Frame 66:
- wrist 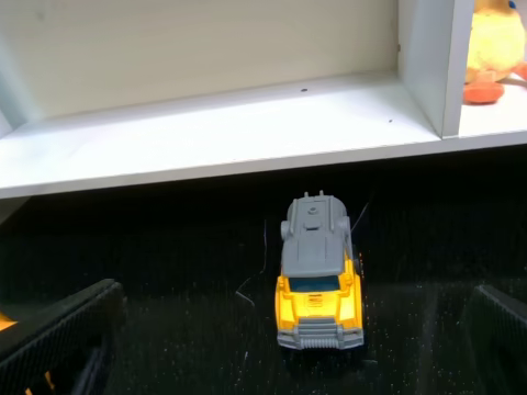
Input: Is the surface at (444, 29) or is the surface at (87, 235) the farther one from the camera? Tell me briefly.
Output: The surface at (87, 235) is the farther one.
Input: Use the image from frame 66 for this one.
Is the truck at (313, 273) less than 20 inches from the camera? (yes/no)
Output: yes
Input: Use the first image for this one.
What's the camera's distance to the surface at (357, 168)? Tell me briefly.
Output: It's roughly 16.7 inches from the lens.
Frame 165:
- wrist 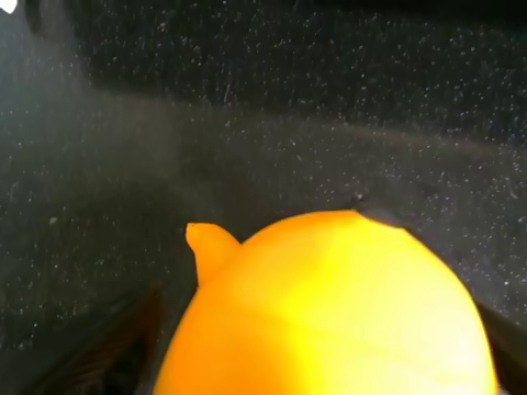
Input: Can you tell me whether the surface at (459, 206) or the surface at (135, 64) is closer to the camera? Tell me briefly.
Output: It looks like the surface at (459, 206) is nearer.
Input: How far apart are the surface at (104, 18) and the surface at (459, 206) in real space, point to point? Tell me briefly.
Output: Straight line: 9.6 inches.
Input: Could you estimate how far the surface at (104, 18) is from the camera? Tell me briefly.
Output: Around 9.1 inches.
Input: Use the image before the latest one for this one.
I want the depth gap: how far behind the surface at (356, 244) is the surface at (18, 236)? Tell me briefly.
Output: The surface at (18, 236) is farther by 4.7 inches.
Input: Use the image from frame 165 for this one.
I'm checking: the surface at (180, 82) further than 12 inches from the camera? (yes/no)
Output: no
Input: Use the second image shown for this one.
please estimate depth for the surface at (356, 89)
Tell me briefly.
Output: 8.1 inches.
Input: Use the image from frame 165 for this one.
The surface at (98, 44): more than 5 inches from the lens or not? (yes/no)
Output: yes
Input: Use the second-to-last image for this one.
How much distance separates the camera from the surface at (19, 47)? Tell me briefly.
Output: It's about 18.4 inches away.
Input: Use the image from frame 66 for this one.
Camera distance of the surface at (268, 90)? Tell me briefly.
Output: Depth: 17.2 inches.
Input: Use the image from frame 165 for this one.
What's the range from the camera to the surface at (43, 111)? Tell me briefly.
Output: It's roughly 8.6 inches from the lens.
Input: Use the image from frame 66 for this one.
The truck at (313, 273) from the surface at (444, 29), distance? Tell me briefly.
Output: That's roughly 7.6 inches.
